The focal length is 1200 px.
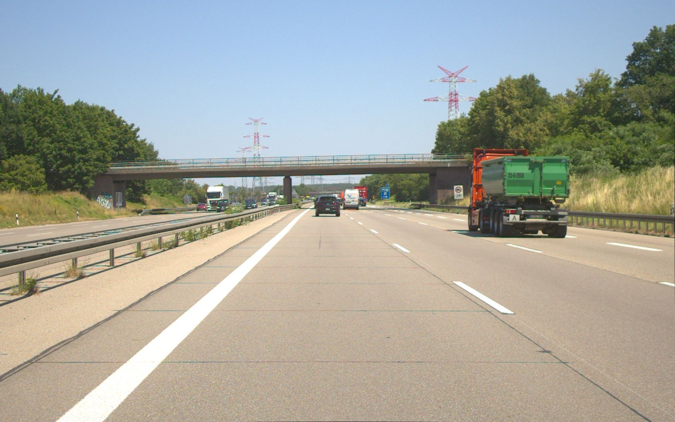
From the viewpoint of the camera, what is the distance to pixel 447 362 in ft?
36.4

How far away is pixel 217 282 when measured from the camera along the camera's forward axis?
20.7 metres

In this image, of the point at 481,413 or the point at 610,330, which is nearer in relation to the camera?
the point at 481,413

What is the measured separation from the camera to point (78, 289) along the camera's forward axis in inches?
759

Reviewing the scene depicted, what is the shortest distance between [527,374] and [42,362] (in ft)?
14.2

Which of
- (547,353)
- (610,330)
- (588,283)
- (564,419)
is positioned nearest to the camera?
(564,419)

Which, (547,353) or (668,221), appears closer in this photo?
(547,353)

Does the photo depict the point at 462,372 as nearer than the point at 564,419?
No

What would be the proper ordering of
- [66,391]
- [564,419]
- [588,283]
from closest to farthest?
[564,419]
[66,391]
[588,283]

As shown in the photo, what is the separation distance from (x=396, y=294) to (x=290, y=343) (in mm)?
6436

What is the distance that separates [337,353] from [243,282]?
926 cm

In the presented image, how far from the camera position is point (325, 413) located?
27.8 ft

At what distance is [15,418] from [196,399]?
138 centimetres

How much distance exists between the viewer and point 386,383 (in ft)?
32.4

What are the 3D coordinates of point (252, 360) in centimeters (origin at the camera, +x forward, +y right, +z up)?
(1121, -77, -142)

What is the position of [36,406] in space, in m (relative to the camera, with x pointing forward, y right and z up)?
(8.72, -2.17, -1.44)

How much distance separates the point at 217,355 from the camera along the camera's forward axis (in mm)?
11519

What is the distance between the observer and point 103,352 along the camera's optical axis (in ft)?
38.2

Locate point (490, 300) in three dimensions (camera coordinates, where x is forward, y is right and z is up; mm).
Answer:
(17788, 2291, -1376)

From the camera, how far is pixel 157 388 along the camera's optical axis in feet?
31.2

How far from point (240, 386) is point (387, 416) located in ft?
5.84

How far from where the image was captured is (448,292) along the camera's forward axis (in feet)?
63.4

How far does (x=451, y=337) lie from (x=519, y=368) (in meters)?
2.18
